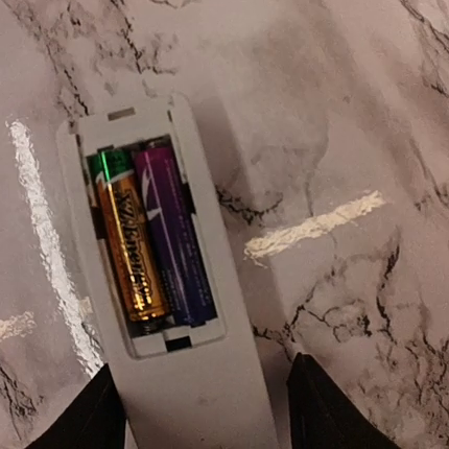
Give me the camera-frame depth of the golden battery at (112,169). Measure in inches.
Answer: About 3.3 inches.
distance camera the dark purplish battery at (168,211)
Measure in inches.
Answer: About 3.2 inches.
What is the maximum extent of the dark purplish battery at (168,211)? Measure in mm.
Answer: About 43 millimeters.
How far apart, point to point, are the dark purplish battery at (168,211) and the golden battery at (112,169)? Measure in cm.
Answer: About 1.7 centimeters.
